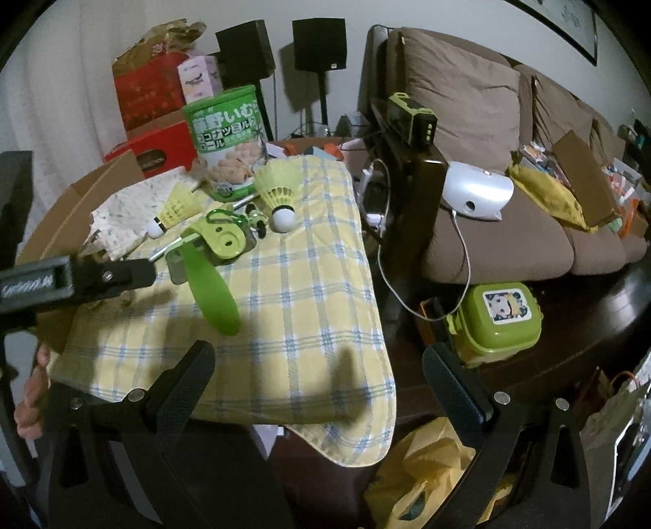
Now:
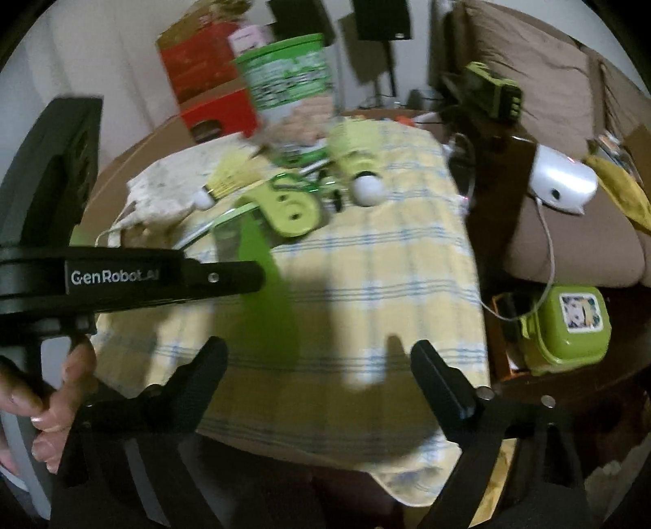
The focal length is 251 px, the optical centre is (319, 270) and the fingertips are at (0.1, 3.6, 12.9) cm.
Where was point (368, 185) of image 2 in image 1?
[284, 216]
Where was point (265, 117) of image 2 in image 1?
[206, 159]
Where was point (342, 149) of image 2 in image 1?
[266, 186]
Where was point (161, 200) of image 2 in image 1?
[120, 229]
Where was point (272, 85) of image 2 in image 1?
[212, 133]
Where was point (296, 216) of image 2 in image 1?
[229, 243]
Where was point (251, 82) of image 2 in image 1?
[196, 130]
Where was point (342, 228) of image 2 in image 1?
[265, 250]
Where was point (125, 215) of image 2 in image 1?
[90, 242]
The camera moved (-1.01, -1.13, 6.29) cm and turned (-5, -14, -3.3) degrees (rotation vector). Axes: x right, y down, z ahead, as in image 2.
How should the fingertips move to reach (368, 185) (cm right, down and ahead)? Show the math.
Same point in image 1: (284, 216)
Lens distortion: too large to triangulate
Depth by eye ≈ 19.6 cm
Right of the camera ≈ 4.1 cm
Down from the camera ≈ -7.0 cm
From the fingertips = (right, down, depth) − fingertips = (4.1, -7.0, 19.6) − (0.1, 3.6, 12.9) = (4.0, -10.6, 6.7) cm
Between the fingers? no
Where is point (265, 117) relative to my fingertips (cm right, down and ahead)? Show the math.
Same point in image 1: (206, 159)
Lens distortion: too large to triangulate
Depth by eye ≈ 22.7 cm
Right of the camera ≈ -5.7 cm
Down from the camera ≈ -16.2 cm
From the fingertips = (right, down, depth) − fingertips = (-5.7, -16.2, 22.7) − (0.1, 3.6, 12.9) = (-5.8, -19.8, 9.8) cm
Between the fingers? no
